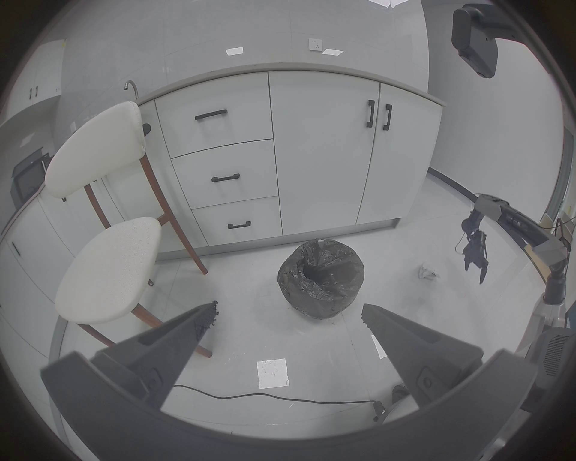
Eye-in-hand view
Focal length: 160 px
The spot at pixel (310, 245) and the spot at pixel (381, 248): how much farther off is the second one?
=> 28.1 centimetres
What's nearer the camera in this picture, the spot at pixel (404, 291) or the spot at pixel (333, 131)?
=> the spot at pixel (333, 131)
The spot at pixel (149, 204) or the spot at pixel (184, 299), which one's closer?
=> the spot at pixel (149, 204)
